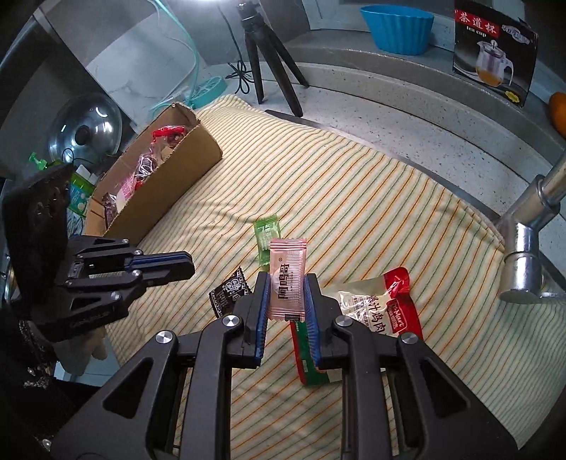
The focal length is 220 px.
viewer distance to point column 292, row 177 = 226 millimetres.
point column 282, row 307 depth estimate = 115 millimetres.
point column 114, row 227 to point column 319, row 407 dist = 295 millimetres.
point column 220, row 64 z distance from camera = 491 millimetres.
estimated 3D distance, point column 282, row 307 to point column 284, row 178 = 147 millimetres.
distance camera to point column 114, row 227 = 216 millimetres.
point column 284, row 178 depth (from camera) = 228 millimetres.
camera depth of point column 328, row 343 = 70 millimetres.
